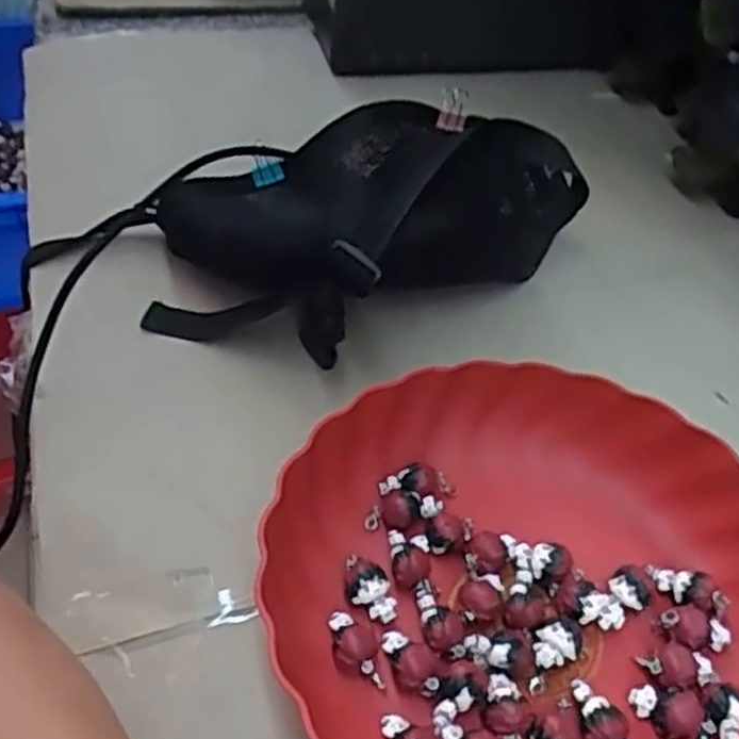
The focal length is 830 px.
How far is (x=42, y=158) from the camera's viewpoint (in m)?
0.994

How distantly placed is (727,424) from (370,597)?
0.260 metres

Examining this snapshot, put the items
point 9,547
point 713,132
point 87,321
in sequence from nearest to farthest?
point 9,547
point 87,321
point 713,132

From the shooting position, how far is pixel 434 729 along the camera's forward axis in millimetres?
348

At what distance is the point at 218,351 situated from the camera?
51.5 centimetres

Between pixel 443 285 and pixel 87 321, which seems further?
pixel 443 285

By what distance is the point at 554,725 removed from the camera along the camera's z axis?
1.133ft

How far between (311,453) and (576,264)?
0.267 metres

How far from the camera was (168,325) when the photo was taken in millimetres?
517

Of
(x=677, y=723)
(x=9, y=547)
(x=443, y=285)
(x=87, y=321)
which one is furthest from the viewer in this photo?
(x=443, y=285)

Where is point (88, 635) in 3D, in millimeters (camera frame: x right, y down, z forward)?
(-128, 121, 380)

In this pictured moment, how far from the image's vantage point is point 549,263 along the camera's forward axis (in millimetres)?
576

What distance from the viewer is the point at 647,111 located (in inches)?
30.73

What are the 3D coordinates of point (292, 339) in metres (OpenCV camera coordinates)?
(-0.047, -0.019, 0.507)

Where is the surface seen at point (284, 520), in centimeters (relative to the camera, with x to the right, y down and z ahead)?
(-3.8, 6.8, 37.4)

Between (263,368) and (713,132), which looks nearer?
(263,368)

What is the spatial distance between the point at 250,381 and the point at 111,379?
0.277 ft

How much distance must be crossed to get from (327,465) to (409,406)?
0.191ft

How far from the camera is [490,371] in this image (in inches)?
17.52

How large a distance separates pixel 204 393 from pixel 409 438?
14.7 centimetres

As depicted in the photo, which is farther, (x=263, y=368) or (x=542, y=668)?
(x=263, y=368)

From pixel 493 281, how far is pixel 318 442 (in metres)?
0.224

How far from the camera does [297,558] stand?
37.7cm
